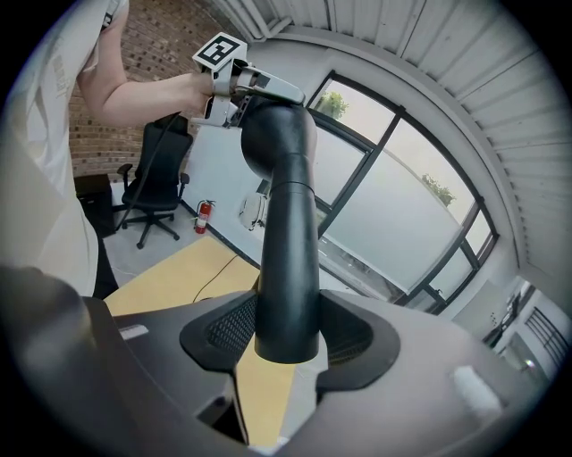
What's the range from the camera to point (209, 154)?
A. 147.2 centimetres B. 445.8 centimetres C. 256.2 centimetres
A. 147.2 centimetres
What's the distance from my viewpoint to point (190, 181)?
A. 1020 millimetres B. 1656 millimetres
B. 1656 millimetres
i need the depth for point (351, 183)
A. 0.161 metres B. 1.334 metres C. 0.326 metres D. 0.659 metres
B. 1.334 metres
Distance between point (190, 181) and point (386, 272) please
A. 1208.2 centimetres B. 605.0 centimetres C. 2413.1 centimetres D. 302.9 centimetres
D. 302.9 centimetres
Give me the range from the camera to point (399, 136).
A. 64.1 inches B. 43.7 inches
B. 43.7 inches
